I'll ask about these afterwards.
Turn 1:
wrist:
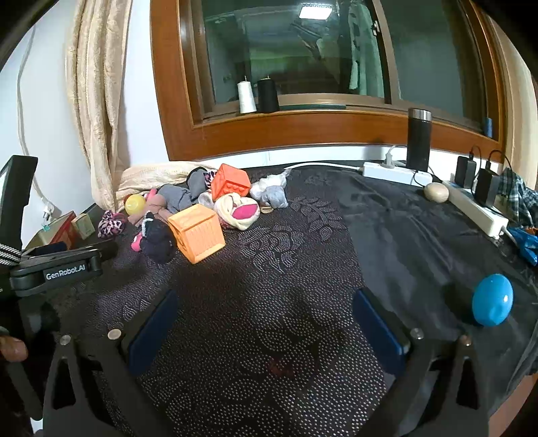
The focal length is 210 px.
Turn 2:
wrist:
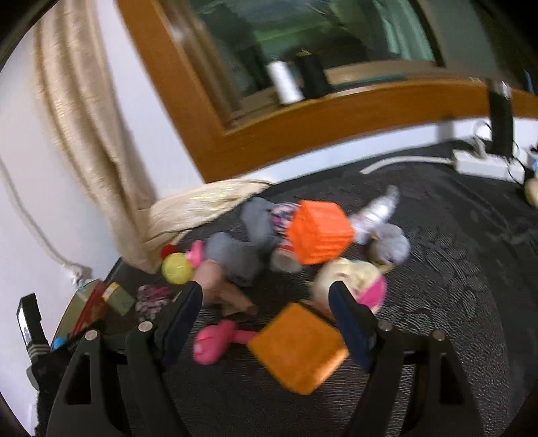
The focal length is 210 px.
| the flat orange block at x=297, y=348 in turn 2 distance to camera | 13.0 centimeters |
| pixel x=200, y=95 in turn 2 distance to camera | 38.0 centimeters |
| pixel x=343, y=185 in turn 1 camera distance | 41.1 centimeters |
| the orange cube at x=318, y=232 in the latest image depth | 20.4 centimeters |
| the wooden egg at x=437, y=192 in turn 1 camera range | 30.6 centimeters |
